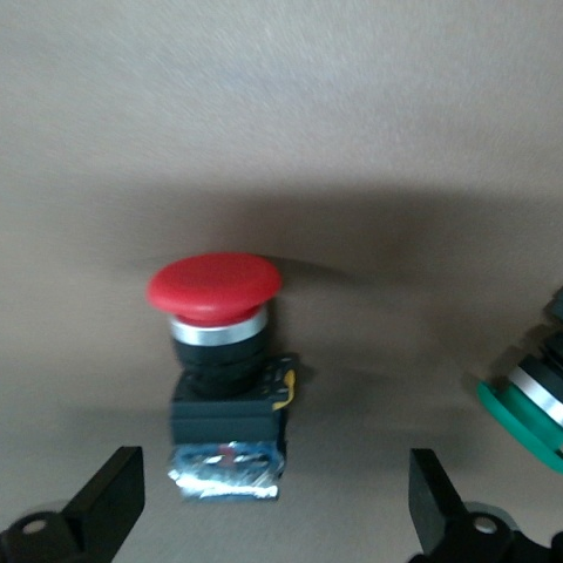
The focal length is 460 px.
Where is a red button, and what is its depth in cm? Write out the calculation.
Location: (221, 287)
Opposite edges: (148, 289), (278, 289)
Apparent span = 278 - 148 = 130 px
Physical span ≈ 3.8 cm
Distance = focal length × physical span / apparent span = 460 × 3.8 / 130 = 13.4 cm
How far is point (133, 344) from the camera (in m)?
0.162
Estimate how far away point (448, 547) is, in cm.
9.6
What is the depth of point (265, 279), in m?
0.136
